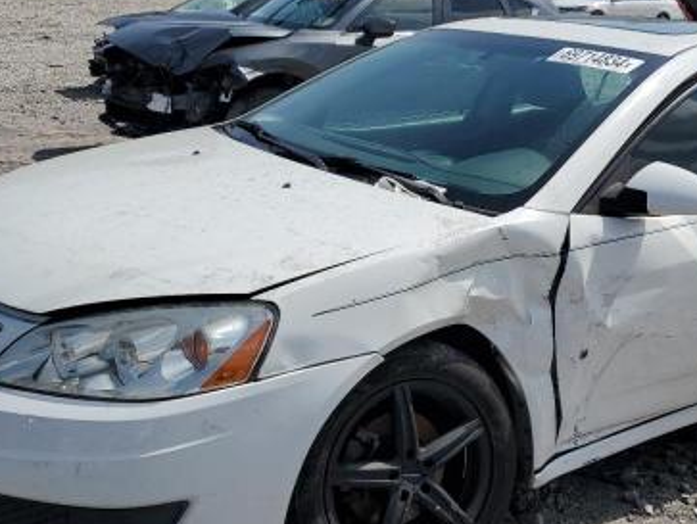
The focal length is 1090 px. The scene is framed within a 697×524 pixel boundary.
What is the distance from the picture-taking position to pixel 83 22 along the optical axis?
957 inches

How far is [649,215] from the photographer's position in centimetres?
343

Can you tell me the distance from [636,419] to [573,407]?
364 millimetres

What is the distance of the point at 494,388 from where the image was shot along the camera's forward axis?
313 centimetres

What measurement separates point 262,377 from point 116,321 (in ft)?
1.29

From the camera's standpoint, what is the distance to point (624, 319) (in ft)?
11.2

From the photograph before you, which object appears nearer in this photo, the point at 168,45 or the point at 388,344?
the point at 388,344

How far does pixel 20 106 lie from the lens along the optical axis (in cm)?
1242

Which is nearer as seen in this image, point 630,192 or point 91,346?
point 91,346

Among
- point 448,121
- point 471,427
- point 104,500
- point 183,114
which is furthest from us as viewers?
point 183,114

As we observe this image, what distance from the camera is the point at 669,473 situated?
398cm

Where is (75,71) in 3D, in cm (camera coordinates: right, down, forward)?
(-370, -258, 1551)

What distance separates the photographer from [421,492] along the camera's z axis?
9.95 feet

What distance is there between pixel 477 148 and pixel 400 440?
43.8 inches

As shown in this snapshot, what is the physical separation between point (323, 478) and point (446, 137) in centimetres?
139

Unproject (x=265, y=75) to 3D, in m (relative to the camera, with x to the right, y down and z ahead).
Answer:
(-0.65, -1.49, 8.97)

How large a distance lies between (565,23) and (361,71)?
820 mm

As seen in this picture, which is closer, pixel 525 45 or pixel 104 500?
pixel 104 500

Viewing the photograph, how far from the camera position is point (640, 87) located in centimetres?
362

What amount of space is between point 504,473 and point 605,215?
0.87m

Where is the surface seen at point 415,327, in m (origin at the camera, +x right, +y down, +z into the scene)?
(0.18, 0.18, 2.93)

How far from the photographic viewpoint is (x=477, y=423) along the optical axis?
311cm

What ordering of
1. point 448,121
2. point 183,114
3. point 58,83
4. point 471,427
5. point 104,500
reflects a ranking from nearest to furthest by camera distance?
point 104,500, point 471,427, point 448,121, point 183,114, point 58,83
